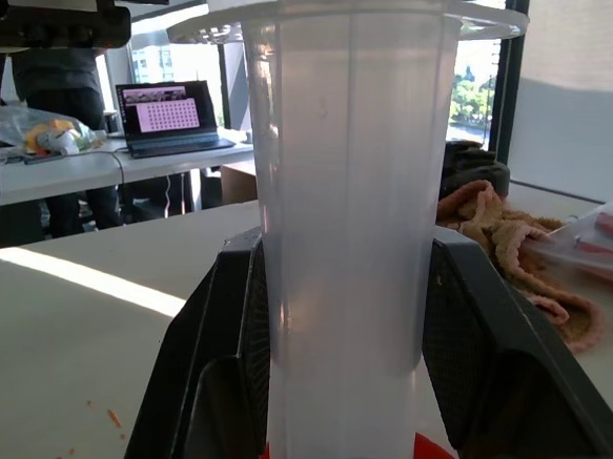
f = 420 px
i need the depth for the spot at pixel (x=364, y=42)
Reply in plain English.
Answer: 65 millimeters or so.
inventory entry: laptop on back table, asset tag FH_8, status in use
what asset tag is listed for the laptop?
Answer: the laptop's asset tag is FH_8.
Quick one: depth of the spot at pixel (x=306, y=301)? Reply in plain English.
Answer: 81 millimeters, roughly.
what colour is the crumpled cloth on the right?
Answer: it's a brownish tan.
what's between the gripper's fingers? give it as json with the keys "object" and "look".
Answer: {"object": "plastic container or tube", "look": "frosted, translucent white with a wide clear rim at the top"}
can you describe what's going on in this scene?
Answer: a frosted, see-through plastic object sits between two black gripper fingers, over a pale tabletop. behind it there's a crumpled cloth on the right, and an open laptop on another table to the left. sunlight comes in through windows at the back.
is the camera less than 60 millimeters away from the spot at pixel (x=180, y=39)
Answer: no
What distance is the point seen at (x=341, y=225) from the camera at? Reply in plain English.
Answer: About 74 millimeters.
